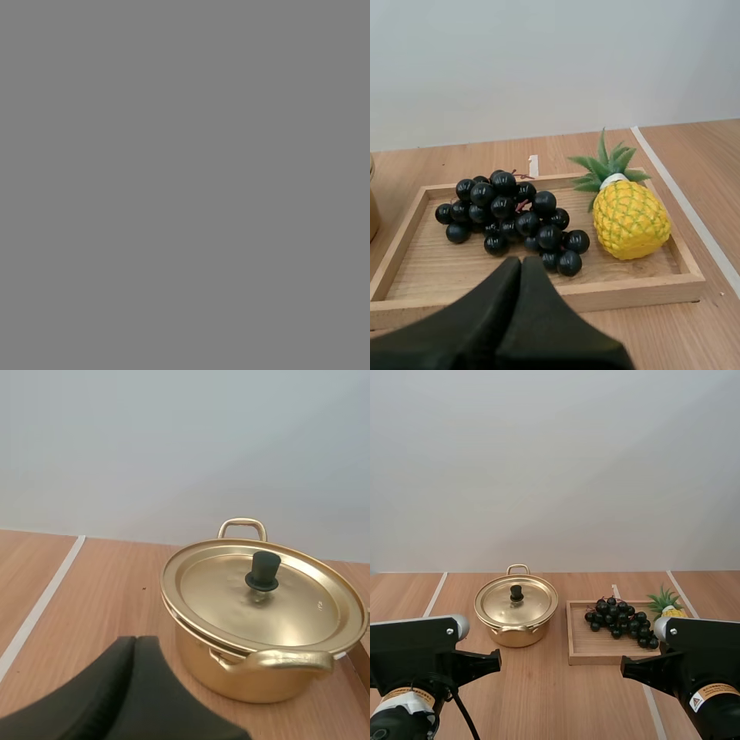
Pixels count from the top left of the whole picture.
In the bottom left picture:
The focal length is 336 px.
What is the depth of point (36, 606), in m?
0.351
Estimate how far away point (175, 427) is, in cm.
40.9
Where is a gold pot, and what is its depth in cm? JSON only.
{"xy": [262, 667], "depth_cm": 19.5}
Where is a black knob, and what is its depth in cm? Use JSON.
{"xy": [262, 570], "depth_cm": 26.8}
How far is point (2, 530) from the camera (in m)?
0.491
